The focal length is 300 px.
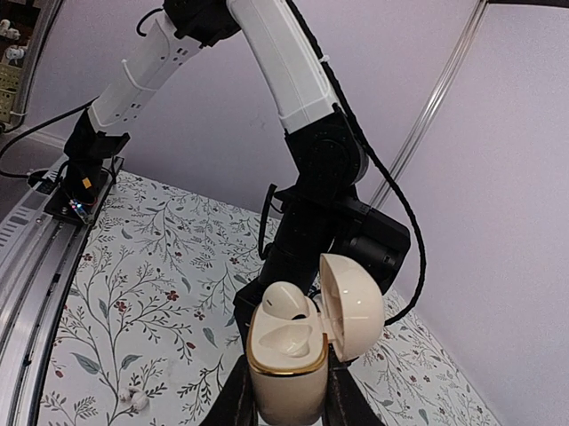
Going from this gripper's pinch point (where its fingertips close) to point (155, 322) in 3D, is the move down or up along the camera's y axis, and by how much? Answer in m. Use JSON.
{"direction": "down", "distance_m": 0.079}

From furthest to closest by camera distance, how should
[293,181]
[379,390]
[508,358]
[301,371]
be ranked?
[293,181], [508,358], [379,390], [301,371]

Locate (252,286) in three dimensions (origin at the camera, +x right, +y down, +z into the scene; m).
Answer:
(-0.034, 0.079, 0.314)

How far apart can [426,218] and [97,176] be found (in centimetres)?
77.7

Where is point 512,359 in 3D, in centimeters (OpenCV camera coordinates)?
(46.4, 30.4, 44.6)

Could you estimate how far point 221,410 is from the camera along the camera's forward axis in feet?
0.20

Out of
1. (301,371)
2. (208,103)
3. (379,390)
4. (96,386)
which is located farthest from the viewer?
(208,103)

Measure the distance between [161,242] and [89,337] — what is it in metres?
0.23

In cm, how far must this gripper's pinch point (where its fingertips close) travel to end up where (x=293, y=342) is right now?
2.4

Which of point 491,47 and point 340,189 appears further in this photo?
point 491,47

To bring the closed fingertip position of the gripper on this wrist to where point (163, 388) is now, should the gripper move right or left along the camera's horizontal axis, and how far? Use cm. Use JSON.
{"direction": "left", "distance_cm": 12.3}

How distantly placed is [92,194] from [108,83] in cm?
29.9

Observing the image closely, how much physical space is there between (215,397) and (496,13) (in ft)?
3.84

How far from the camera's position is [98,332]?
263 mm

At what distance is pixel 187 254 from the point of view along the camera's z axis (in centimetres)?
47.3

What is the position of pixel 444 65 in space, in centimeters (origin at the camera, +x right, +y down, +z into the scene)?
(49.8, -45.9, 78.6)

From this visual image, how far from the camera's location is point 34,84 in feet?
1.60

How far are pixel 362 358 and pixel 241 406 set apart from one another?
0.44 m

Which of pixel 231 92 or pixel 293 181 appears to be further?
pixel 293 181

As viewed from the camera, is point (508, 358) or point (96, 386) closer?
point (96, 386)

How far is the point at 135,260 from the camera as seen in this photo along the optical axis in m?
0.40

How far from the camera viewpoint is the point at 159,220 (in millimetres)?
516

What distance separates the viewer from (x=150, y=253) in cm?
42.5

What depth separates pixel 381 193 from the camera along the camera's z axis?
92.3cm

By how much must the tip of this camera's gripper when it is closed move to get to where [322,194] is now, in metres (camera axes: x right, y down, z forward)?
(0.031, -0.067, 0.167)

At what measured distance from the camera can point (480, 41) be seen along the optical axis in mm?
704

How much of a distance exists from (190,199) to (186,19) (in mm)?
426
